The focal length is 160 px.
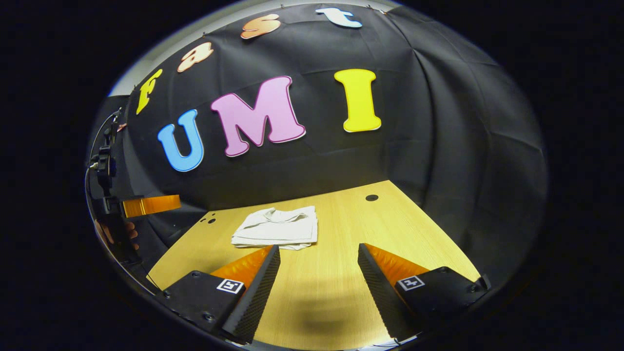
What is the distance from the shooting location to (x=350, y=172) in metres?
0.683

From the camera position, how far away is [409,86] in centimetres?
49.1

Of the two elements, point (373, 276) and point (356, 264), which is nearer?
point (373, 276)

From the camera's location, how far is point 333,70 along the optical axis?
494mm

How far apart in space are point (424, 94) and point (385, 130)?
32.2 centimetres

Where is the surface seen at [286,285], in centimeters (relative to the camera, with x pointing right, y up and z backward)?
(-6.3, -28.9, -28.9)

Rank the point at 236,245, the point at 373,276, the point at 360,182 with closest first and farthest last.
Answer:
the point at 373,276, the point at 236,245, the point at 360,182

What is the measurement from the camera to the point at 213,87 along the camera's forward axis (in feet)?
1.580

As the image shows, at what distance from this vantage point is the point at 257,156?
633 mm

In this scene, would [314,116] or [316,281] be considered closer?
[316,281]

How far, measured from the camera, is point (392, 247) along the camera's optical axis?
1.074 ft

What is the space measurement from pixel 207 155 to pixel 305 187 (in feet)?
1.661

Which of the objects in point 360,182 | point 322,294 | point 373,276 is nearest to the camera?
point 373,276

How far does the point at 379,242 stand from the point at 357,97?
0.597m

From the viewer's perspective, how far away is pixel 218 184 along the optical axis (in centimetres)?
69.6

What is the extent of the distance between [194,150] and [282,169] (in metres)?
0.467

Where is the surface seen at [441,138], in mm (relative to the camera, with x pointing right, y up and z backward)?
(586, 214, -511)

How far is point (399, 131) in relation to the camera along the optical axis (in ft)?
1.941

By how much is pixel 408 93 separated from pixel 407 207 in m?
0.566

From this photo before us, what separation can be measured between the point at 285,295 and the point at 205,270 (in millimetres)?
319

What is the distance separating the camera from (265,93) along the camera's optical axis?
20.57 inches

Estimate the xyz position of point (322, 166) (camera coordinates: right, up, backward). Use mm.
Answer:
(40, 61, -668)

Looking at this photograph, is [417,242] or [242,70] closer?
[417,242]
